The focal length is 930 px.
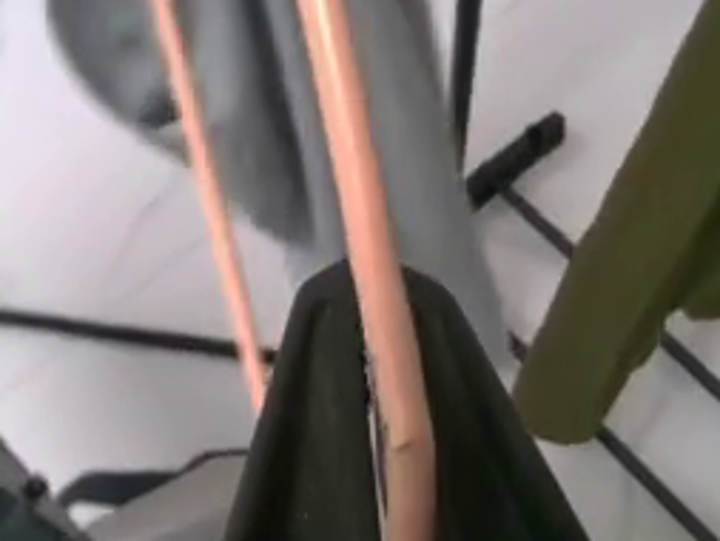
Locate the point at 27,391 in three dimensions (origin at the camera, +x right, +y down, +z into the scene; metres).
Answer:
(-0.438, 0.158, 1.175)

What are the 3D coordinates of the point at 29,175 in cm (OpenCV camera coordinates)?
(-48.1, -13.9, 131.6)

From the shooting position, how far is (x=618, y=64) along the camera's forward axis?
134.9cm

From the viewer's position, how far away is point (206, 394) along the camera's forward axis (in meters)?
1.160

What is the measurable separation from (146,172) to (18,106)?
0.810 feet

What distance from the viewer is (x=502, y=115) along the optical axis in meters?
1.321

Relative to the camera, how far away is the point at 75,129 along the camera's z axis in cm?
134.1

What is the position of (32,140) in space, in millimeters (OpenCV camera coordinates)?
(-485, -192, 1339)

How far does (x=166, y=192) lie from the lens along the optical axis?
1285 mm

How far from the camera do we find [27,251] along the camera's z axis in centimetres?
126.3

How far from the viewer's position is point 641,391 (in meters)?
1.140

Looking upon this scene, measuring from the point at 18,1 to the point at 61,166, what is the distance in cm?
32.9

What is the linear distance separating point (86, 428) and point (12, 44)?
2.122 feet

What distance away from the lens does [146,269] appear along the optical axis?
123.8cm

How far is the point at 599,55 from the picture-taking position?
135.8 cm

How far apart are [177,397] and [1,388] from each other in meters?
0.241
